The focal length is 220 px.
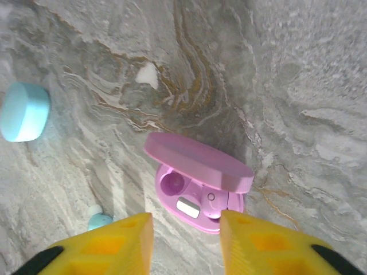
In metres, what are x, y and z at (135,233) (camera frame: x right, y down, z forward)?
(-0.016, 0.031, 0.071)

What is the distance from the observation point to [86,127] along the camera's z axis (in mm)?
201

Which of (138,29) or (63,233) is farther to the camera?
(63,233)

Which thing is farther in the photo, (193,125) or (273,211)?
(193,125)

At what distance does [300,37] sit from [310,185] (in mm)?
83

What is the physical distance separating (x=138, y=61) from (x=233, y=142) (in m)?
0.097

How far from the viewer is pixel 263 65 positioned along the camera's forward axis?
0.133 metres

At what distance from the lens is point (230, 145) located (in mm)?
143

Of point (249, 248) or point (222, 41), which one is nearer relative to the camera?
point (249, 248)

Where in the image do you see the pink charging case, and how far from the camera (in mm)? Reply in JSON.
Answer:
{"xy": [195, 206], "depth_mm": 134}

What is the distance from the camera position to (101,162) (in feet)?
0.637

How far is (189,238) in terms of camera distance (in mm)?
158

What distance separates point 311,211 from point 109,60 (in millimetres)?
182

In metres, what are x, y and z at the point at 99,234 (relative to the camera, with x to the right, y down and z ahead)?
(-0.027, 0.031, 0.071)

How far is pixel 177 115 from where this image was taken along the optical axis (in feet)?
0.523

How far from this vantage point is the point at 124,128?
0.181 metres

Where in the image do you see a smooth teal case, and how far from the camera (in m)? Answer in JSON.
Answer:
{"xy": [23, 111], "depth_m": 0.202}

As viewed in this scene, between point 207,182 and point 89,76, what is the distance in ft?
0.519

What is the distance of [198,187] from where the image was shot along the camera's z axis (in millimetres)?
134
